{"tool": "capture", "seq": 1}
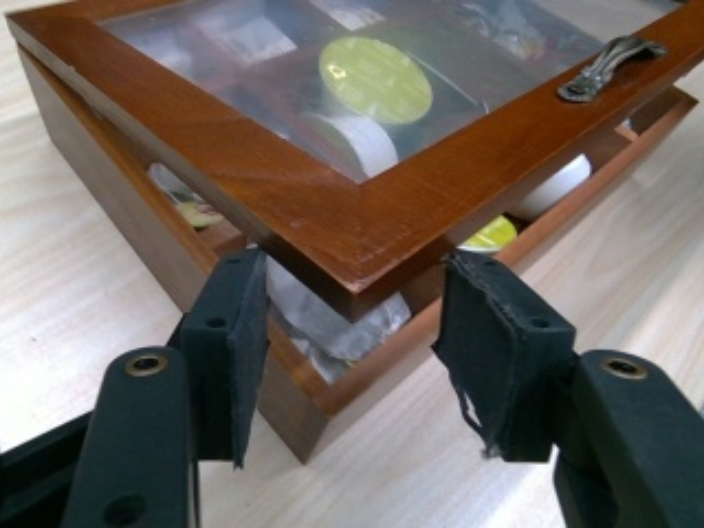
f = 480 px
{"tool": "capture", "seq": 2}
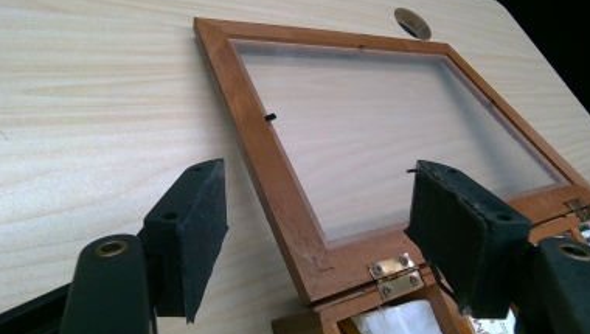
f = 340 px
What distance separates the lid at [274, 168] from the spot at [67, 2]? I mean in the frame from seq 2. 173 millimetres
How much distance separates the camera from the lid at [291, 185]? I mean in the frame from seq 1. 109 millimetres
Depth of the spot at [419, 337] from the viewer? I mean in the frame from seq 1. 127 millimetres
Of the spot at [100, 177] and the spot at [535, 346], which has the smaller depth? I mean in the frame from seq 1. The spot at [535, 346]
